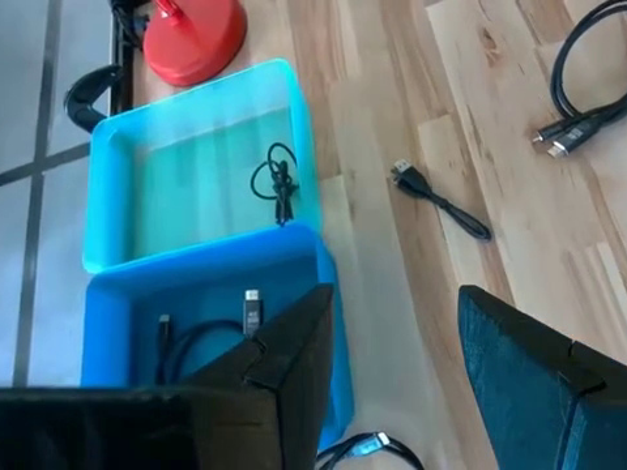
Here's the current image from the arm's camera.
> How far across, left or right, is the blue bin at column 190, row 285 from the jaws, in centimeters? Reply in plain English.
The off-center distance of the blue bin at column 190, row 285 from the gripper centerline is 20.3 cm to the left.
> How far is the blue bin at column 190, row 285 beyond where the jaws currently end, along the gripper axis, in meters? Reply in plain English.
For the fingertips to be even with the blue bin at column 190, row 285, the arm must advance 0.327 m.
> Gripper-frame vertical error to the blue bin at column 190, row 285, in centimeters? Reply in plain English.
The up/down offset of the blue bin at column 190, row 285 from the tool axis, in the tool frame, is 15.3 cm down.
